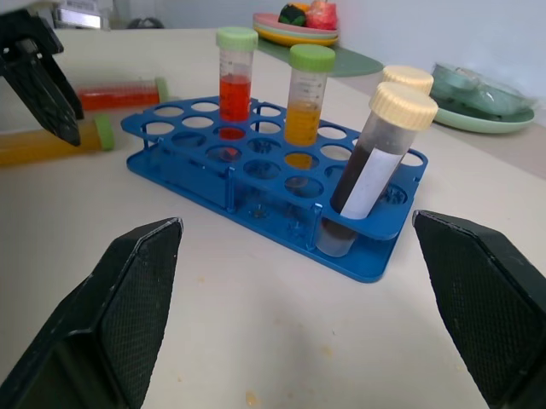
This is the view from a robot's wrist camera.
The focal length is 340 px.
Tell me how far into the scene pixel x=219, y=373 sits, measured from the camera. Measure in mm. A rough figure will do. -> Around 171 millimetres.
Estimate how far pixel x=347, y=284 lies from the red test tube at x=119, y=93 in the physical scene. Measure in mm. A rough figure will do. -> Around 350 millimetres, point to point.
Need depth of pixel x=343, y=256 from the camera. Measure in mm. A rough figure will do. -> Somewhere near 242 millimetres.
